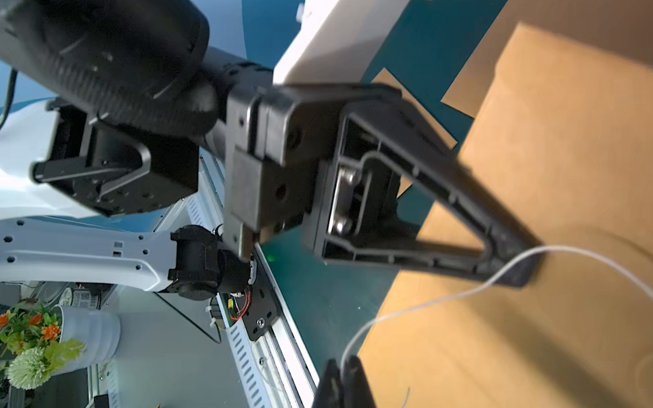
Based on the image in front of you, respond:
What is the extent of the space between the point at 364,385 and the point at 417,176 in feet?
0.217

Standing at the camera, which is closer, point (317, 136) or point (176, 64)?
point (317, 136)

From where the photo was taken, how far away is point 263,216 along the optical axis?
0.121 metres

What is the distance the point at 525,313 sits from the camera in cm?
11.0

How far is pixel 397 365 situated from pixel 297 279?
0.355 metres

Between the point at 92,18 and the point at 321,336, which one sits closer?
the point at 92,18

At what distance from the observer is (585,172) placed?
0.089 meters

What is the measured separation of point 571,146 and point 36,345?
2.928 ft

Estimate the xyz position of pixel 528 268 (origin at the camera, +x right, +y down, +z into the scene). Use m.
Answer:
(0.066, 0.019, 0.104)

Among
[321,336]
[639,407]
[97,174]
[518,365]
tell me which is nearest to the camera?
[639,407]

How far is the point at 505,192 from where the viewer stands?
105 mm

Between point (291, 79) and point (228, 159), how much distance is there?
3.8 cm

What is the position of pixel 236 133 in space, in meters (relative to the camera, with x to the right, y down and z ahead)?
(-0.031, -0.023, 0.115)

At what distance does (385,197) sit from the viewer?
0.134 meters

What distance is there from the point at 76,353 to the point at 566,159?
83.0 centimetres

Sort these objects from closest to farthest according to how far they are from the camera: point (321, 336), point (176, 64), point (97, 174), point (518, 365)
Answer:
point (518, 365)
point (176, 64)
point (97, 174)
point (321, 336)

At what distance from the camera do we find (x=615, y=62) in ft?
0.261

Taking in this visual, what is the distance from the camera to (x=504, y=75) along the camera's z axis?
0.097 m

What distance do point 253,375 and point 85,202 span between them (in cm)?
37.7

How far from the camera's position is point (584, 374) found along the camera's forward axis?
0.101 metres

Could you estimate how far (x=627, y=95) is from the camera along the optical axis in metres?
0.080

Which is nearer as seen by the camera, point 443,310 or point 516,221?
point 516,221

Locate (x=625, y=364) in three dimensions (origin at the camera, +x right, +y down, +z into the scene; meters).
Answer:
(0.087, 0.044, 0.093)
